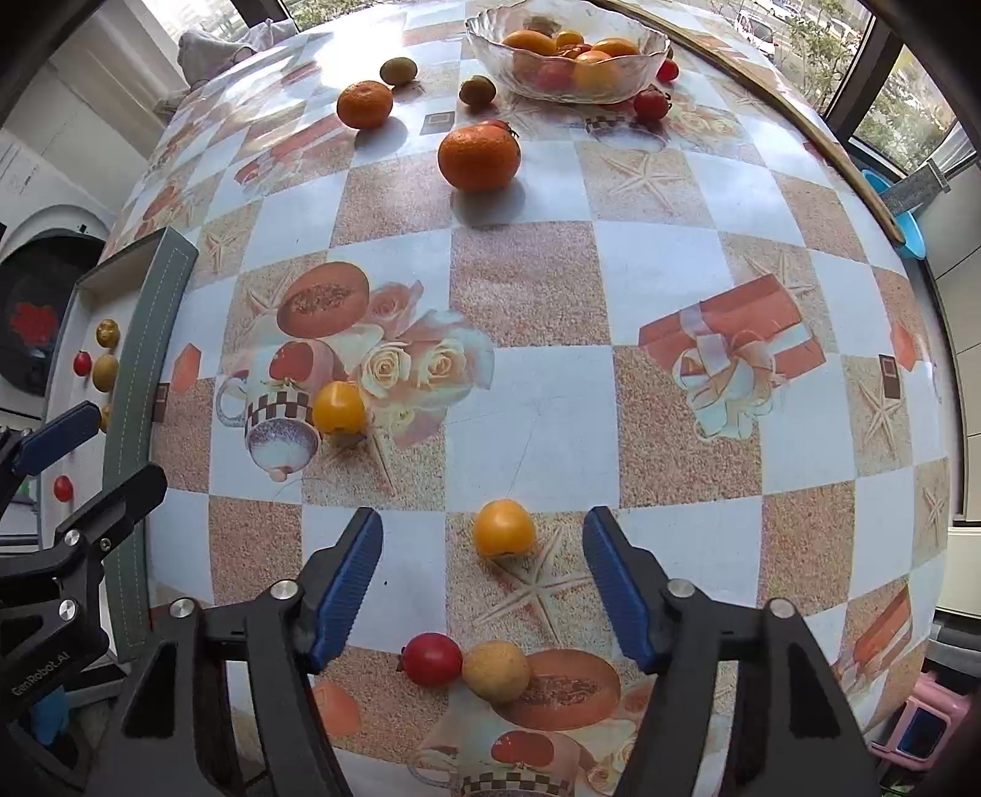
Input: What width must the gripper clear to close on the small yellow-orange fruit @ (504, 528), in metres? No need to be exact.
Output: 0.02 metres.
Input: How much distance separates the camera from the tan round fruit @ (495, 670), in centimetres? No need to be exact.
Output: 11 centimetres.
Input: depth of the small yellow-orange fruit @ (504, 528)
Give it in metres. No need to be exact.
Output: 0.12 metres.
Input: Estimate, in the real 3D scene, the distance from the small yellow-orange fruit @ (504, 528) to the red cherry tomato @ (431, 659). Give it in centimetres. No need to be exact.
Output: 6 centimetres.
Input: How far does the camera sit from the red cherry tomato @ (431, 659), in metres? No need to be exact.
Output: 0.11 metres.
